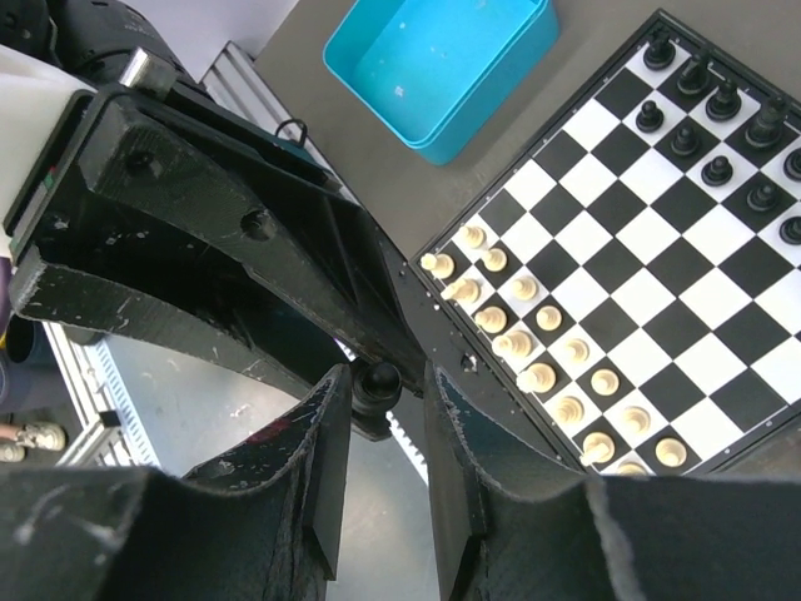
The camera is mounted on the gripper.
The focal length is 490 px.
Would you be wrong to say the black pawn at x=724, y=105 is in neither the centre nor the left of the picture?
no
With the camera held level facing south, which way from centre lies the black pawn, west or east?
west
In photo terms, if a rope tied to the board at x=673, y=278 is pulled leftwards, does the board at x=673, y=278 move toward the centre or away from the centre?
toward the centre
